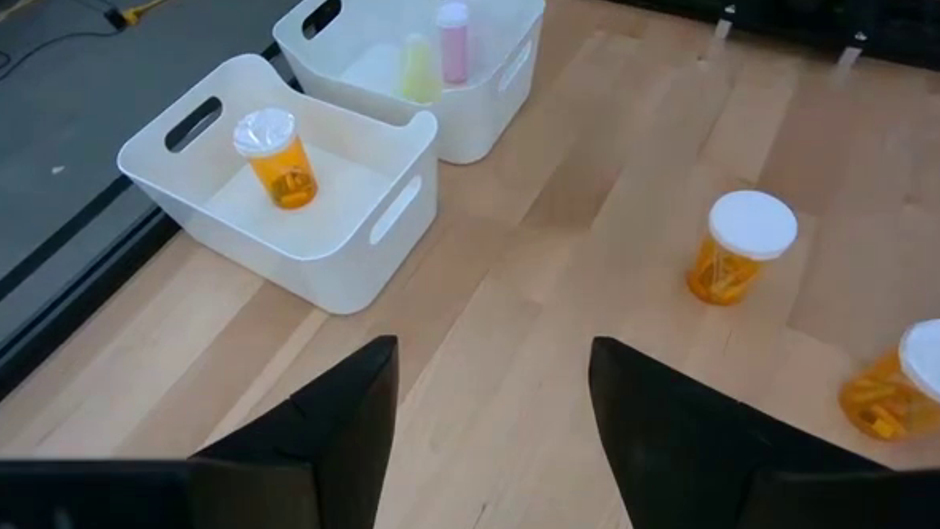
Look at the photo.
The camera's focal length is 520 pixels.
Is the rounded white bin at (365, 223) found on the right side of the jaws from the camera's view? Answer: no
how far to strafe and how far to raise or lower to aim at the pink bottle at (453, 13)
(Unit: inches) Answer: left 0.2; up 4.7
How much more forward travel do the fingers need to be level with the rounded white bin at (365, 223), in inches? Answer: 7.9
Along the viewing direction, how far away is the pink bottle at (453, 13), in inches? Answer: 17.2
